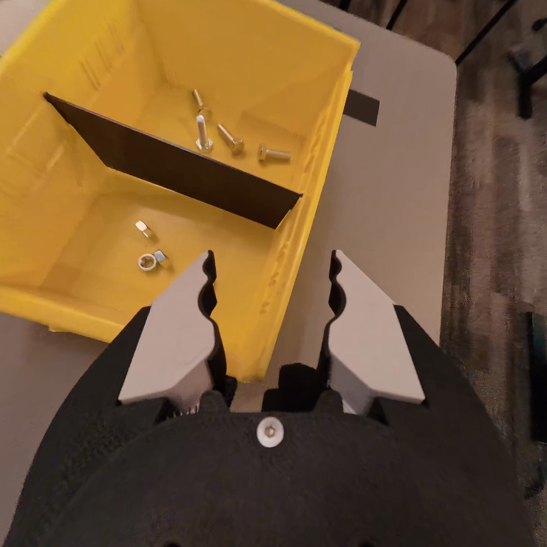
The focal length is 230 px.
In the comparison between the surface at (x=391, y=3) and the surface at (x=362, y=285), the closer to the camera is the surface at (x=362, y=285).
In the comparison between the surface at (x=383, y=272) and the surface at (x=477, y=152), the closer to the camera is the surface at (x=383, y=272).
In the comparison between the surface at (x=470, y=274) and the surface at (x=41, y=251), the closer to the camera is the surface at (x=41, y=251).
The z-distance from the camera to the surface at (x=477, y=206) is 1238 millimeters.
